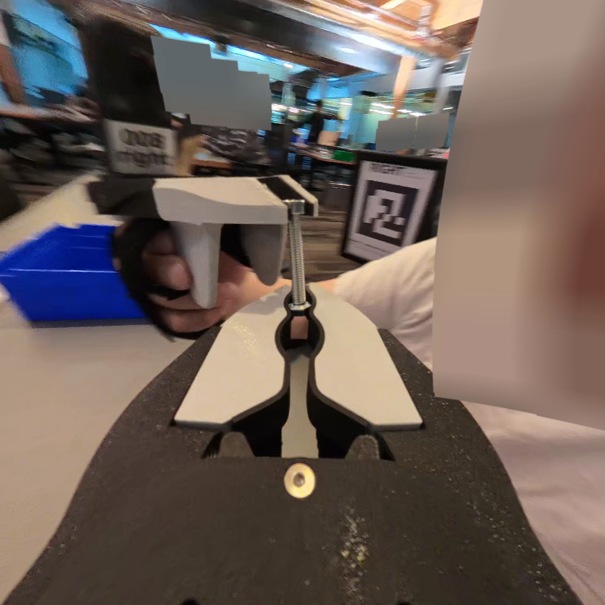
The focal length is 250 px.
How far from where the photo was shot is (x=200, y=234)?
0.107 metres

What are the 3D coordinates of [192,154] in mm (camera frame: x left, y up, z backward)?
(361, 486, -835)

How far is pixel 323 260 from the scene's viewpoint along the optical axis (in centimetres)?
255.4

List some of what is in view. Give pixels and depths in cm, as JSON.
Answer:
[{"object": "bolt", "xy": [297, 258], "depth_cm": 10.2}, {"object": "blue bin", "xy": [65, 271], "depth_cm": 37.8}, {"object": "worktop", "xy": [65, 376], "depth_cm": 35.0}, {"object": "nut", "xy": [299, 307], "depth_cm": 11.1}]

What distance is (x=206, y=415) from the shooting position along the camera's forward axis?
0.065 metres

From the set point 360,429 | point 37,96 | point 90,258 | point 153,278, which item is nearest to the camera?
point 360,429

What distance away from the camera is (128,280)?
0.418 feet

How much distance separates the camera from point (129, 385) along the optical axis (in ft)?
1.156

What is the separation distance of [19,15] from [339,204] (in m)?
6.226

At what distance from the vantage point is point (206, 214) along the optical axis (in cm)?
9.6

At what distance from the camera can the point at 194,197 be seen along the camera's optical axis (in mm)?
94

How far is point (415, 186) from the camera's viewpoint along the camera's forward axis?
624mm

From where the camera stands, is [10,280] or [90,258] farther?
[90,258]

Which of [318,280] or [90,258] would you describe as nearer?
[90,258]

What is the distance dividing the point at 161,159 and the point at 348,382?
0.201 metres

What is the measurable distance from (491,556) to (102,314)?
1.806ft

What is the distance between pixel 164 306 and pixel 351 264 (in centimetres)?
247.9

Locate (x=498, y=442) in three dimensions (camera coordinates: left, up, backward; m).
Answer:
(-0.178, -0.127, -0.231)
